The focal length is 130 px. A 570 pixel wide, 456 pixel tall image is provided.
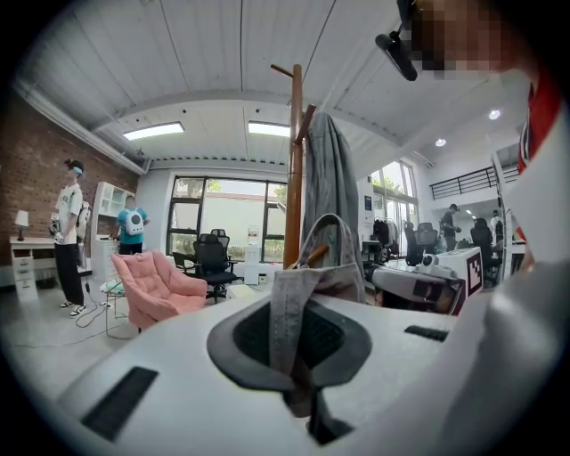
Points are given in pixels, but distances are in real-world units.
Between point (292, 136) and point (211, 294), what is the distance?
7.614 ft

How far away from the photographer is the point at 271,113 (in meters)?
1.704

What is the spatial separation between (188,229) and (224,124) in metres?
2.707

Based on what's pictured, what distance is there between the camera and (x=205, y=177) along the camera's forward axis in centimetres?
323.2

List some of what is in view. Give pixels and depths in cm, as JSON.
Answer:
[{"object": "short wooden peg", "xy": [313, 256], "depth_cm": 29.2}]

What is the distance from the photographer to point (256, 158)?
310.4 cm

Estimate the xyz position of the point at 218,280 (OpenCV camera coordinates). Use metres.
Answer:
(-0.943, 0.782, 1.728)

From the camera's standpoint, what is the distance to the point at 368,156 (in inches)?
101.27

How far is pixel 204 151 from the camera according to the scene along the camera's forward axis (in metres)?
2.654

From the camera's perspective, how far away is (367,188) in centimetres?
385.4

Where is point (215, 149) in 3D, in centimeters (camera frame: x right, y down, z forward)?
(-154.6, -174.1, 258.8)

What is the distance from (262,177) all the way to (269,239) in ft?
5.414

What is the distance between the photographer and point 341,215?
28.8 cm

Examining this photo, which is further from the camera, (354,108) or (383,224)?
(383,224)

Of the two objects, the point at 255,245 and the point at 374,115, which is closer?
the point at 374,115

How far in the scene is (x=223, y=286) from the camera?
1.980 meters

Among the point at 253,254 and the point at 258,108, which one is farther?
the point at 253,254

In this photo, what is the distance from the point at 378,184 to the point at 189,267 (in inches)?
228.26
